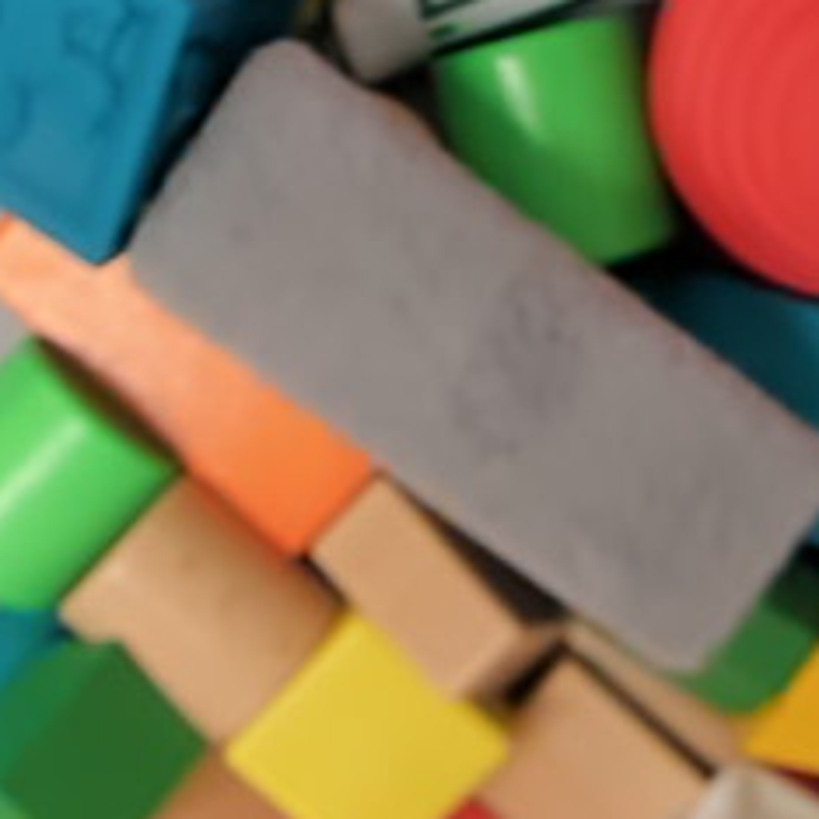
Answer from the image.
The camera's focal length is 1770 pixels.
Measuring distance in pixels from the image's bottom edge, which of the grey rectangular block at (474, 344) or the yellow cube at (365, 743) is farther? The grey rectangular block.
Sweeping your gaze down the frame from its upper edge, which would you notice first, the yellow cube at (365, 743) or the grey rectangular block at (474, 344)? The grey rectangular block.
